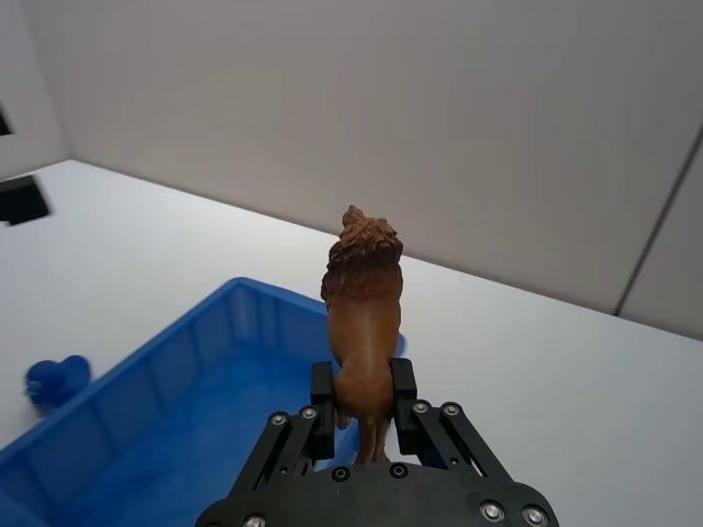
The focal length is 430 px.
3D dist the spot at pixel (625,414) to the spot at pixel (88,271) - 23.5 in
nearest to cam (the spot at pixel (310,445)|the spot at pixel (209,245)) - The spot at pixel (310,445)
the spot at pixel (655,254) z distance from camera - 17.4 in
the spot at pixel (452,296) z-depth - 20.0 in
